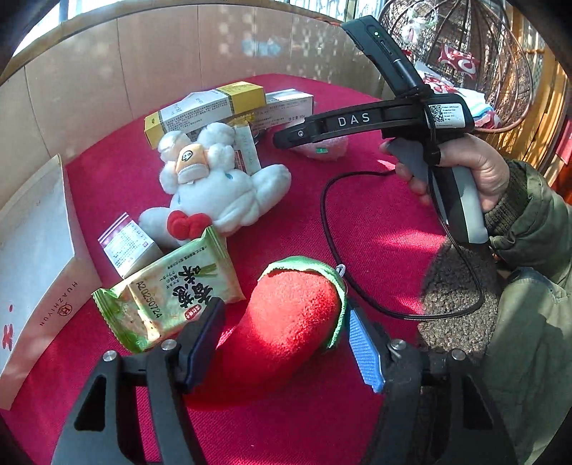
[request] Of the point at 374,339 and the point at 466,304, which has the smaller depth?
A: the point at 466,304
B: the point at 374,339
[reply] B
[request] Of the point at 398,343 and the point at 333,397, which has the smaller depth?
A: the point at 398,343
B: the point at 333,397
[reply] A
[request] Of the point at 152,277 and the point at 174,191, which has the smaller depth?
A: the point at 152,277
B: the point at 174,191
[reply] A
[request] Camera distance of the point at 241,272?
A: 13.9 cm
B: 21.9 cm
[reply] A
[request] What's the as-the-crow-flies distance from the point at 398,343 to the point at 174,191?
A: 15.4 cm
B: 23.6 cm
[reply] A
